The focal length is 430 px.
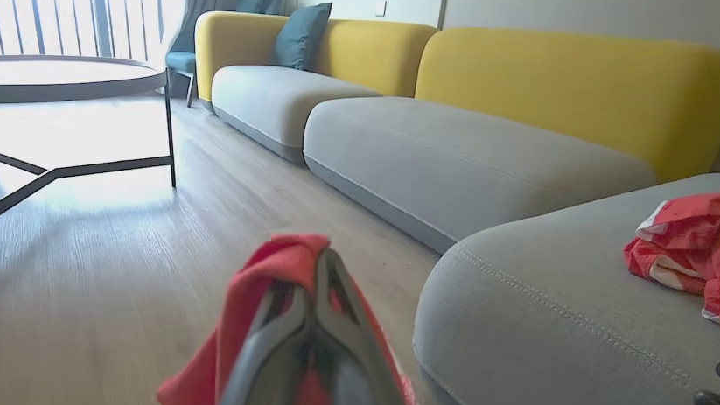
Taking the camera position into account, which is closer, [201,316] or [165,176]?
[201,316]

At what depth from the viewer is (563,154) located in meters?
1.122

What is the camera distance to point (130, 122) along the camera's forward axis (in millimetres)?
2297

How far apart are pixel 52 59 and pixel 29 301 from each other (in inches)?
34.94

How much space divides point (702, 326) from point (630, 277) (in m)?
0.091

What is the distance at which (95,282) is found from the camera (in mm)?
1004

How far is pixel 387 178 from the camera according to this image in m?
1.357

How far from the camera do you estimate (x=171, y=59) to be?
300.0 centimetres

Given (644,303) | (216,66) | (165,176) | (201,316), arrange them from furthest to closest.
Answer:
1. (216,66)
2. (165,176)
3. (201,316)
4. (644,303)

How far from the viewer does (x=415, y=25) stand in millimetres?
1987

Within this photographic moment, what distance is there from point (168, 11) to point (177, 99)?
694 mm

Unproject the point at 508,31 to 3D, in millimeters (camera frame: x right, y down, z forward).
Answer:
(537, -624, 1607)

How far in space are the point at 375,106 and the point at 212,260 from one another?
2.615ft

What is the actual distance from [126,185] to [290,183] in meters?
0.629

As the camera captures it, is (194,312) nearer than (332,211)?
Yes

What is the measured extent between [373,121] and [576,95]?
0.639 meters

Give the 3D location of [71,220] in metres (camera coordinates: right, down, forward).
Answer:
(-0.911, 0.058, 1.264)

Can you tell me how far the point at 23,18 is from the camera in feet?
8.586

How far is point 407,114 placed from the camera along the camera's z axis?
4.782 feet

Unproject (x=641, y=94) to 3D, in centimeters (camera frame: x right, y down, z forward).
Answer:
(78.8, -30.6, 125.6)

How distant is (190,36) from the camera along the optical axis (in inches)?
123.21

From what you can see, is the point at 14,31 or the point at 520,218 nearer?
the point at 520,218

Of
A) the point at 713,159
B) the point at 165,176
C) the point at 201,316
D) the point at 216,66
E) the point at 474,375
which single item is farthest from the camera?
the point at 216,66
